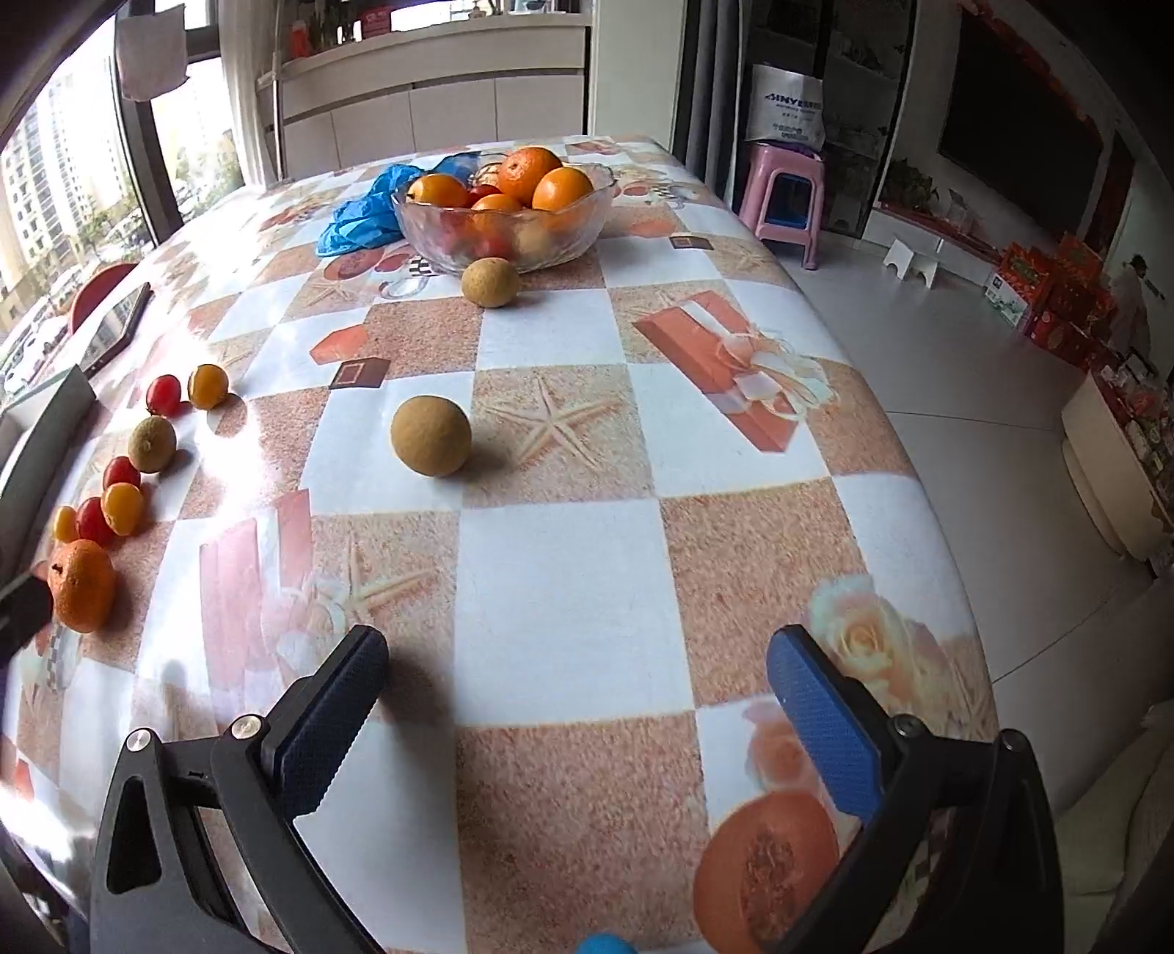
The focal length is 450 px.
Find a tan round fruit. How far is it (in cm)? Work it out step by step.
Position in the image: (430, 428)
Edges: (430, 395), (430, 475)
Size in pixels = 475 − 395 = 80 px
Physical size ≈ 2.5 cm
Depth = focal length × physical size / size in pixels = 450 × 2.5 / 80 = 14.1 cm
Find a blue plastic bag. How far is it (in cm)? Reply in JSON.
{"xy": [365, 223], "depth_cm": 24.2}
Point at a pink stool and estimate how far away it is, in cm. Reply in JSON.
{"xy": [768, 160], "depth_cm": 109.4}
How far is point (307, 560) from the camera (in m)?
0.127
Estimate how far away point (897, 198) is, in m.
1.435
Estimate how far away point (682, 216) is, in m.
0.270
